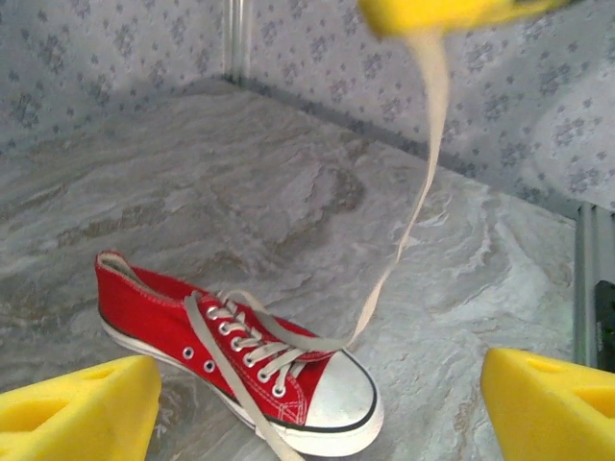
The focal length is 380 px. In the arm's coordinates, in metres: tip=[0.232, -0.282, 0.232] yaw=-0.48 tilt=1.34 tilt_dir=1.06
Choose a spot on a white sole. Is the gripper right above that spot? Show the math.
White sole: pixel (319, 444)
Spot straight below the gripper: below the image
Gap right in the image ≈ 0.031 m
Gap up in the image ≈ 0.058 m
Image right, in the arm's axes = (cos(yaw), sin(yaw)) = (cos(-0.48), sin(-0.48)) = (0.887, -0.462)
Image up, in the arm's axes = (-sin(yaw), cos(yaw)) = (0.462, 0.887)
Move = gap right · image right + gap up · image up = 0.031 · (0.887, -0.462) + 0.058 · (0.462, 0.887) = (0.054, 0.037) m
New position = tip + move = (0.232, -0.282) + (0.054, 0.037) = (0.286, -0.245) m
Length of the move = √(0.054² + 0.037²) = 0.065 m
Lined up (within 0.02 m)? 0.065 ≥ 0.02, so no
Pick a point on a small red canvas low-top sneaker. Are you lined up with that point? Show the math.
Small red canvas low-top sneaker: pixel (310, 402)
Spot straight below the gripper: below the image
Gap right in the image ≈ 0.022 m
Gap up in the image ≈ 0.078 m
Image right, in the arm's axes = (cos(yaw), sin(yaw)) = (cos(-0.48), sin(-0.48)) = (0.887, -0.462)
Image up, in the arm's axes = (-sin(yaw), cos(yaw)) = (0.462, 0.887)
Move = gap right · image right + gap up · image up = 0.022 · (0.887, -0.462) + 0.078 · (0.462, 0.887) = (0.056, 0.059) m
New position = tip + move = (0.232, -0.282) + (0.056, 0.059) = (0.288, -0.223) m
Length of the move = √(0.056² + 0.059²) = 0.081 m
Lined up (within 0.02 m)? 0.081 ≥ 0.02, so no
